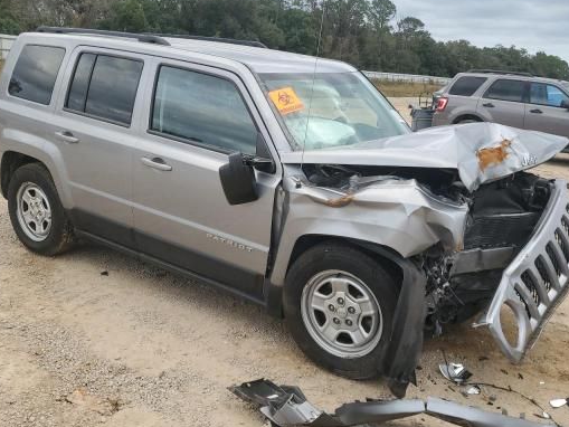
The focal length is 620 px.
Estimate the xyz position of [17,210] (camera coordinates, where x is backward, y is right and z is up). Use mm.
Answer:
(-5512, -2333, 26)

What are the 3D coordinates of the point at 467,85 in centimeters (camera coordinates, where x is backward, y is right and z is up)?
(-1359, 407, 284)

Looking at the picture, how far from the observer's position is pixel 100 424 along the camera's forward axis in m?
3.25

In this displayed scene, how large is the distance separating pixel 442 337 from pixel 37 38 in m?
4.07

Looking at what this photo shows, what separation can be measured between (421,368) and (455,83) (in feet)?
35.8

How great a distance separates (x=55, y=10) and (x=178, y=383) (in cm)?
6649

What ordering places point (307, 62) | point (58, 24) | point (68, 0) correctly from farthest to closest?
point (68, 0)
point (58, 24)
point (307, 62)

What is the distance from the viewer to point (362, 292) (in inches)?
138

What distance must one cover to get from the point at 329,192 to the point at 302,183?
183 mm

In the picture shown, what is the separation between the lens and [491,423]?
2810 mm

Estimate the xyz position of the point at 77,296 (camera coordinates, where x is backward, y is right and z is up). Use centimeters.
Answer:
(-476, -156, -63)

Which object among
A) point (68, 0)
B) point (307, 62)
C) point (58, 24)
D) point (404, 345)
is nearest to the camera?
point (404, 345)

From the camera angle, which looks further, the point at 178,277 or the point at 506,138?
the point at 178,277

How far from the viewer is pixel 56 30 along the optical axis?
5500 millimetres

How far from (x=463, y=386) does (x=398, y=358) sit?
0.79 meters

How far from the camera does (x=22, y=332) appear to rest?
417cm

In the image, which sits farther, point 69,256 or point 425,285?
point 69,256

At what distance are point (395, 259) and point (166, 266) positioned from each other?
1.85m

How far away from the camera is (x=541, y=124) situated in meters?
12.6

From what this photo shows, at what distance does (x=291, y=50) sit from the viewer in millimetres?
5338

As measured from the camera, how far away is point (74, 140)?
4810mm

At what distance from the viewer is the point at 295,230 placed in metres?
3.68
